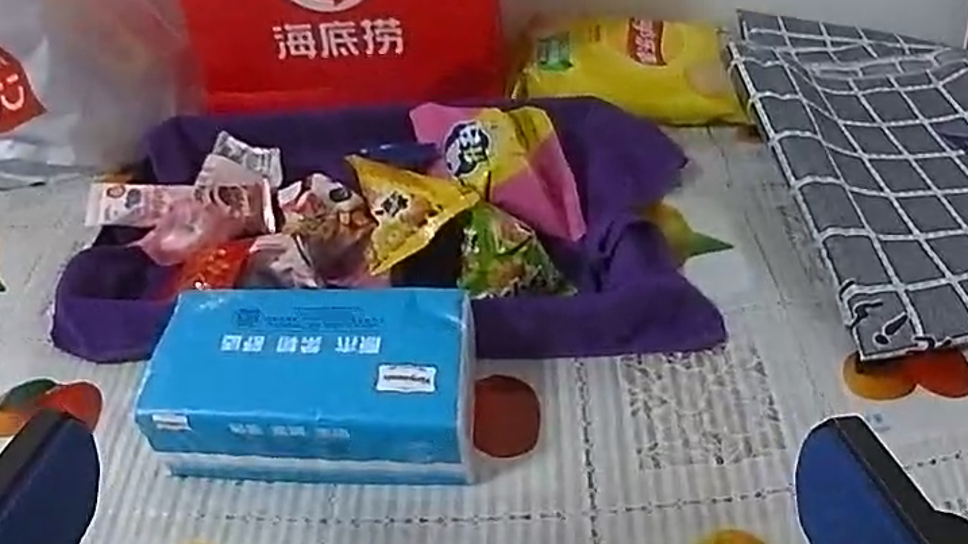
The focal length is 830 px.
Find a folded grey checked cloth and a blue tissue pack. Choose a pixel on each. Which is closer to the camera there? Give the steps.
Folded grey checked cloth: pixel (960, 182), depth: about 48.5 cm
Blue tissue pack: pixel (312, 378), depth: about 36.3 cm
Depths: 36.3 < 48.5
Answer: blue tissue pack
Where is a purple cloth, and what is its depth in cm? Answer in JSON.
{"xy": [636, 196], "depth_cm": 50.4}
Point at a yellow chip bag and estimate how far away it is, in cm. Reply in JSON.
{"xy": [629, 68], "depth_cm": 60.0}
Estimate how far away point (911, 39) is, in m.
0.647
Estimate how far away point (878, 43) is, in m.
0.632
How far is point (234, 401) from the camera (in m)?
0.358
